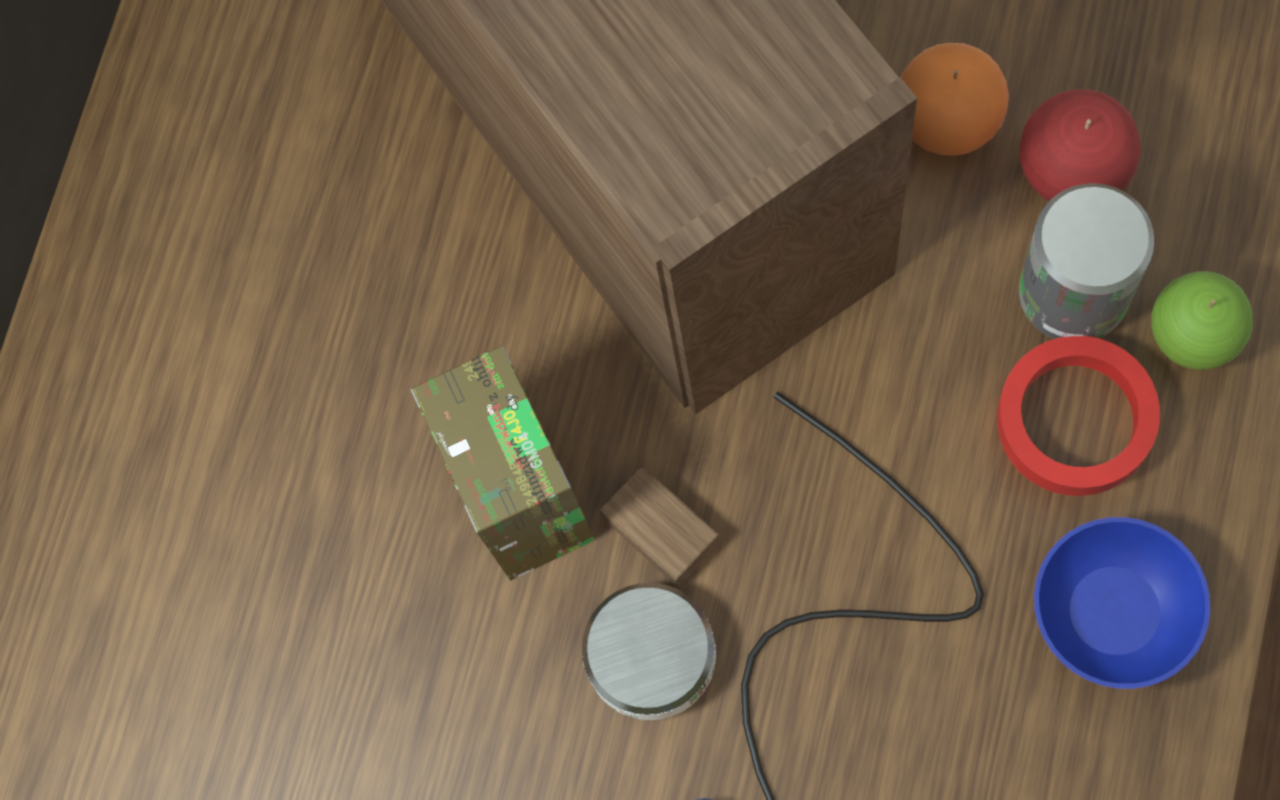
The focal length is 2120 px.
> Tell me how far it is between the bowl at pixel column 1122, row 602 and the can at pixel column 1085, row 261. A rough figure will do.
22 cm
> How far away from the viewer does the can at pixel column 1085, row 261 sit? A rough figure will do.
132 cm
> How far apart are the block at pixel column 659, row 526 and the spot at column 756, row 295 in real space, point to point? A rough figure will do.
18 cm
> What margin of depth does the block at pixel column 659, row 526 have over the spot at column 747, row 82? A rough figure will do.
21 cm
> Checking: how far is the spot at column 509, row 770 from the spot at column 568, row 605? A rough figure will do.
11 cm
> How far from the camera would you say the bowl at pixel column 1122, row 602 is? A rough figure will do.
137 cm
